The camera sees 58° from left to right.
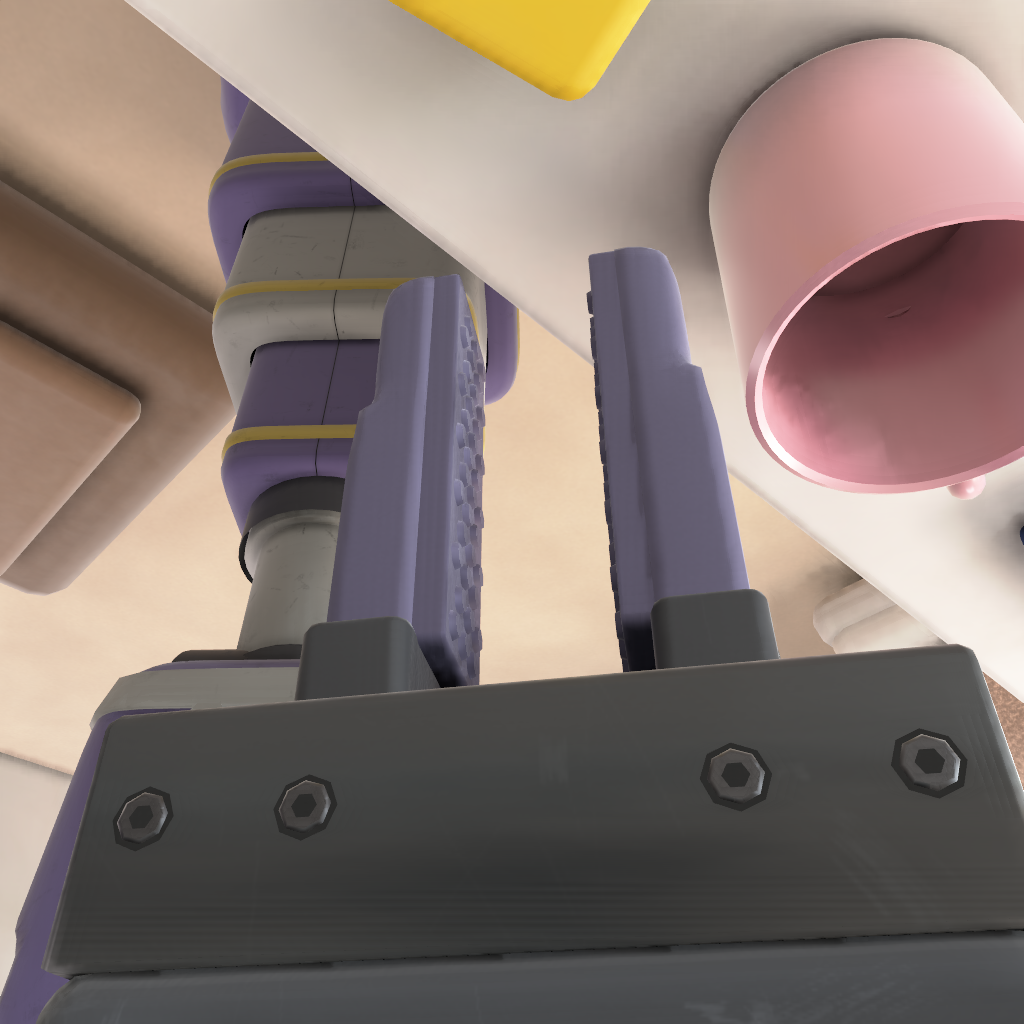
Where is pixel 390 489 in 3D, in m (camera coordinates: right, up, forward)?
(-0.013, 0.002, 0.100)

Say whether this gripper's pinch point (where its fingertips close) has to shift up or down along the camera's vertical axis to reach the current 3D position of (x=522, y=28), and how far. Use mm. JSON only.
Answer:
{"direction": "up", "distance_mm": 74}

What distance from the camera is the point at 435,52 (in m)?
0.258

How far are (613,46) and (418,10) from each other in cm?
4.2

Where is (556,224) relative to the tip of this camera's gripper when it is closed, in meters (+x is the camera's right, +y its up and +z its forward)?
(0.011, 0.064, 0.171)

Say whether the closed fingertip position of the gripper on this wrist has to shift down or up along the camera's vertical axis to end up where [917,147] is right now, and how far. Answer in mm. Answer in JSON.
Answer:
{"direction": "up", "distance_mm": 55}

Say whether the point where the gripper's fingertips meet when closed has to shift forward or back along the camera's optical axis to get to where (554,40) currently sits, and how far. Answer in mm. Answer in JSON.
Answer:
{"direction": "forward", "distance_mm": 70}

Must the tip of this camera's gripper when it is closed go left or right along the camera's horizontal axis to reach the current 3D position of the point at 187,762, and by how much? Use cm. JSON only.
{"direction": "left", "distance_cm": 2.8}

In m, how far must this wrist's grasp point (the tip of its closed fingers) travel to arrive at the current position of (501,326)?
0.742

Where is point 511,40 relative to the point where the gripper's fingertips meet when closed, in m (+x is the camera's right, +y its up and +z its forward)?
(-0.003, 0.072, 0.070)

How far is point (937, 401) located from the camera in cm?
27.0

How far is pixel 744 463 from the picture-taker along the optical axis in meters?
0.380

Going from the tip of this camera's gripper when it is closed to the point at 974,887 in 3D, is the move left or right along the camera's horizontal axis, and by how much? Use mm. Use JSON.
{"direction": "right", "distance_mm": 26}

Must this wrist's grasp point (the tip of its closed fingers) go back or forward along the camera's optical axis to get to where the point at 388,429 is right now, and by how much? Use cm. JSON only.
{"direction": "back", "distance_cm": 2.2}

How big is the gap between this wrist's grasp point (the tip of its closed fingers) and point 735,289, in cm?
13.3

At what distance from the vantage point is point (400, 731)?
72mm

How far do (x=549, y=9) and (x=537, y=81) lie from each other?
0.016m

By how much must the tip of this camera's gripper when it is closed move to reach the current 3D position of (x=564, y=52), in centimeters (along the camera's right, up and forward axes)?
(0.8, 7.1, 7.2)

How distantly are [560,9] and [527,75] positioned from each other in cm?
1.6

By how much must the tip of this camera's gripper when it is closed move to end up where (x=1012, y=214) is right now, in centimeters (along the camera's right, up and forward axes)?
(10.1, 3.4, 6.5)
